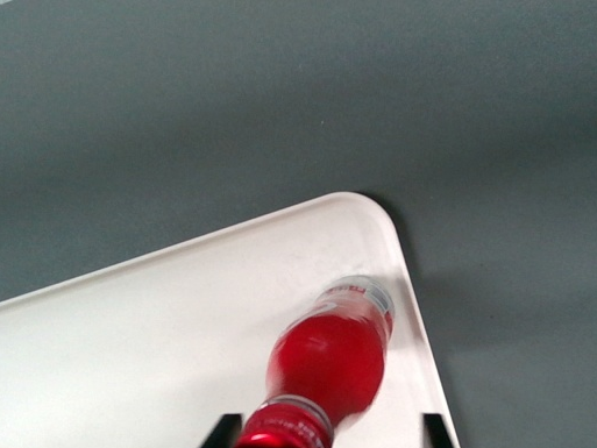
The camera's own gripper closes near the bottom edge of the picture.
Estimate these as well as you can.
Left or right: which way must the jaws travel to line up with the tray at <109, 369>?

left

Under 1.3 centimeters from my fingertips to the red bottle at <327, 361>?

no

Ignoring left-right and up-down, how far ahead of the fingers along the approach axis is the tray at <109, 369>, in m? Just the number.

0.17

